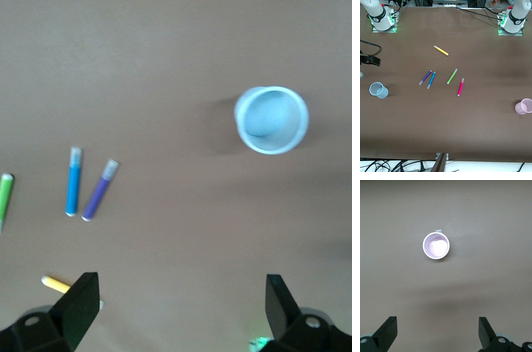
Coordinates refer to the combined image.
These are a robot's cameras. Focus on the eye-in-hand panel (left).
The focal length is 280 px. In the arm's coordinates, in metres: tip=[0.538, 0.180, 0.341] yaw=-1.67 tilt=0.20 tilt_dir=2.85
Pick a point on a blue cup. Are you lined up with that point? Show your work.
Blue cup: at (271, 120)
Spot straight below the gripper: (203, 149)
Error right in the picture ≈ 0.114 m
Error up in the picture ≈ 0.049 m
Picture right, in the arm's axes = (cos(yaw), sin(yaw)) = (cos(-1.67), sin(-1.67)) = (-0.099, -0.995)
Picture up, in the arm's axes = (-sin(yaw), cos(yaw)) = (0.995, -0.099)
Move = error right * picture right + error up * picture up = 0.114 * (-0.099, -0.995) + 0.049 * (0.995, -0.099) = (0.037, -0.118) m
Target = tip + move = (0.538, 0.180) + (0.037, -0.118) = (0.575, 0.062) m
Length of the move = sqrt(0.037^2 + (-0.118)^2) = 0.124 m
Lined up (within 0.02 m)? 0.124 >= 0.02, so no
